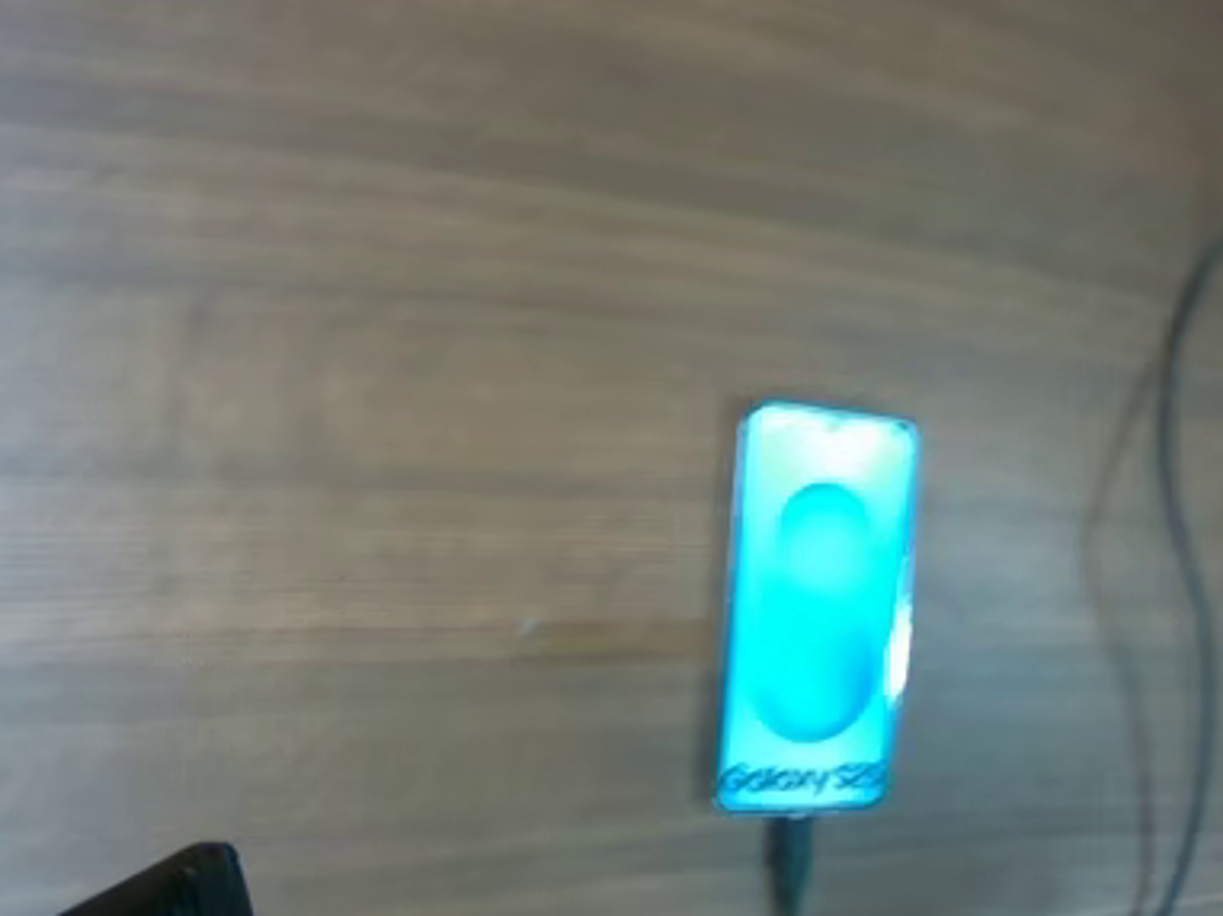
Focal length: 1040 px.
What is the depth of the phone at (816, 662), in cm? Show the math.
Real size ≈ 14.5 cm
Edge pixels: (808, 812), (830, 412)
Size in pixels = √((830 - 808)² + (812 - 412)²) = 401 px
Distance from the camera = focal length × real size / size in pixels = 1040 × 14.5 / 401 = 37.6 cm
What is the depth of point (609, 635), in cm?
35.3
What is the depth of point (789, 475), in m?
0.37
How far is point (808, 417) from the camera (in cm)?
37.3
